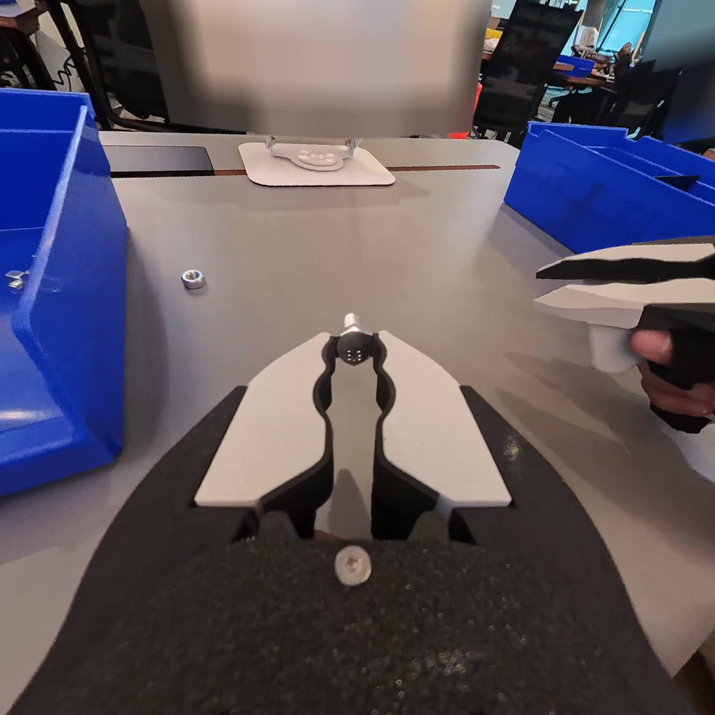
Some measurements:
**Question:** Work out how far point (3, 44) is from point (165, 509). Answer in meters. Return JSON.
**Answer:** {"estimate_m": 2.065}

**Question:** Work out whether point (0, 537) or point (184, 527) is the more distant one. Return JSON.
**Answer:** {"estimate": "point (0, 537)"}

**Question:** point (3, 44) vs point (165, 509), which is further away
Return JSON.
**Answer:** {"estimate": "point (3, 44)"}

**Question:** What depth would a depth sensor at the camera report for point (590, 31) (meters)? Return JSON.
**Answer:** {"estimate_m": 2.757}

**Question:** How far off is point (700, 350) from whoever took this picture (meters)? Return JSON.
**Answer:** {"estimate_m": 0.160}

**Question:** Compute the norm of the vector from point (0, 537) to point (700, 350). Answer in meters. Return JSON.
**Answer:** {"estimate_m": 0.359}

